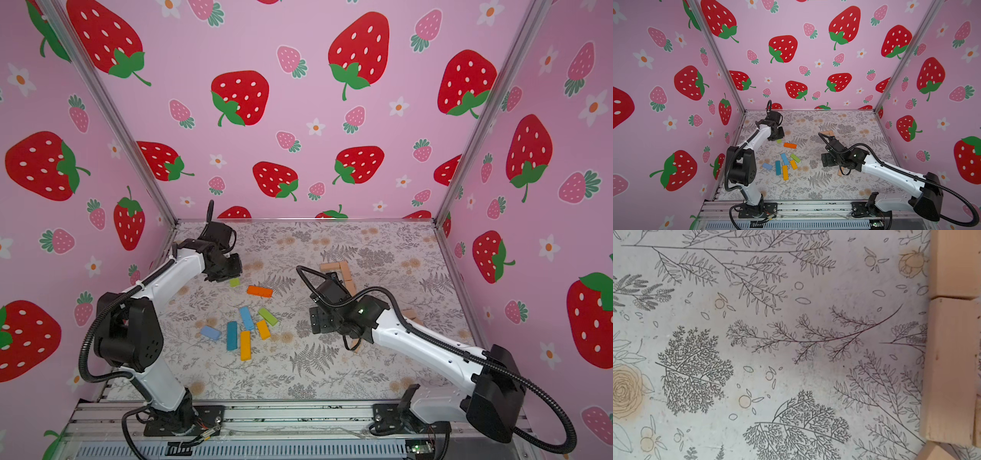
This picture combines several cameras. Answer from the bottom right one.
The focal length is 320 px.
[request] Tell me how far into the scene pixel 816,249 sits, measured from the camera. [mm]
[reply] approx. 243 mm
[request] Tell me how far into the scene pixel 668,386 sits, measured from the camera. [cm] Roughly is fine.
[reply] approx. 24 cm
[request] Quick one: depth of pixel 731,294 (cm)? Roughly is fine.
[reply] approx. 24 cm
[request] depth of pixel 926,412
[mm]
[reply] approx. 224 mm
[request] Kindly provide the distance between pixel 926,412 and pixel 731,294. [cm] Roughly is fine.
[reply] approx. 16 cm
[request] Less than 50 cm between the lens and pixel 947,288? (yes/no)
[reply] yes
